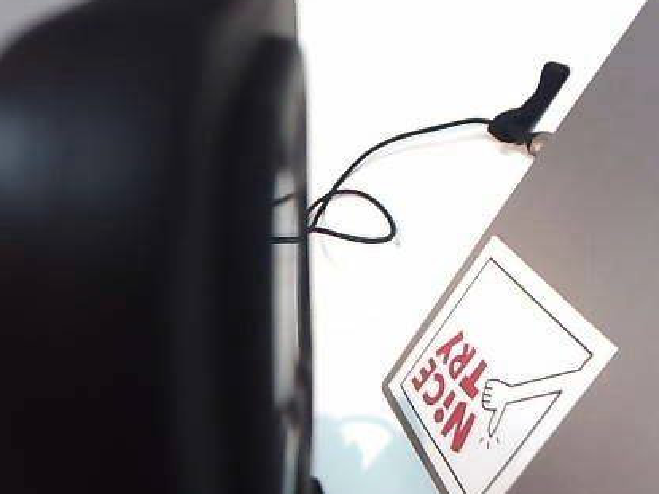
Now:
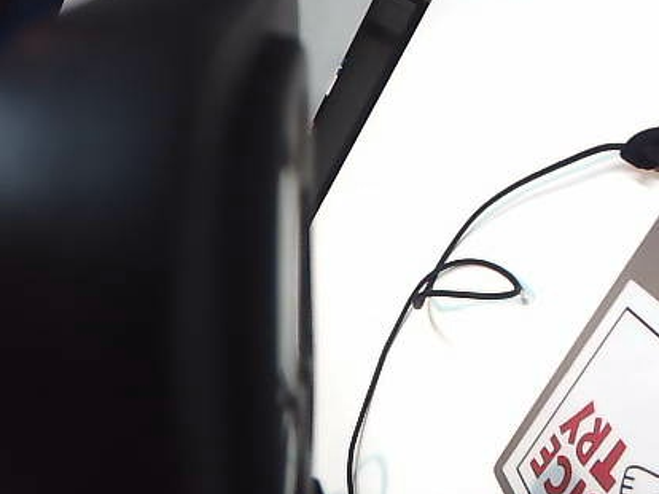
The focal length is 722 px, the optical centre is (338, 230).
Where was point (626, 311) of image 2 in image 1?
[489, 260]
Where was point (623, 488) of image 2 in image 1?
[484, 396]
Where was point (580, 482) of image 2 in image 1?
[451, 392]
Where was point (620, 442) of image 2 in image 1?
[482, 361]
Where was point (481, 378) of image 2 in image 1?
[366, 312]
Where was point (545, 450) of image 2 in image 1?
[424, 369]
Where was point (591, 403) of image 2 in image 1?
[461, 332]
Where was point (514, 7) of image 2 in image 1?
out of view
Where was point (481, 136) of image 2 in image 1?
[365, 95]
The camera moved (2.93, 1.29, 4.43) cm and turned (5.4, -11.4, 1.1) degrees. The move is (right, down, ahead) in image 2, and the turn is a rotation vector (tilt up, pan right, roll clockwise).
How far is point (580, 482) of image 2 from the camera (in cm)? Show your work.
In image 1: (451, 392)
Lens distortion: small
With the camera's turn undone = (451, 392) rotated by (-5.4, 11.4, -1.1) degrees = (615, 473)
Parallax in x = 615 - 580 = 35 px
Pixels from centre = 615 - 338 = 277 px
Depth = (focal length · move right - pixels from centre · move ahead) / parallax = (722 · 2.93 - 277 · 4.43) / 35 = (2115.46 - 1227.11) / 35 = 888.35 / 35 = 25.4 cm
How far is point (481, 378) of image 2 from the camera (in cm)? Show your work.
In image 1: (366, 312)
Lens distortion: small
With the camera's turn undone = (366, 312) rotated by (-5.4, 11.4, -1.1) degrees = (517, 383)
Parallax in x = 517 - 481 = 36 px
Pixels from centre = 517 - 338 = 179 px
Depth = (focal length · move right - pixels from centre · move ahead) / parallax = (722 · 2.93 - 179 · 4.43) / 36 = (2115.46 - 792.97) / 36 = 1322.49 / 36 = 36.7 cm
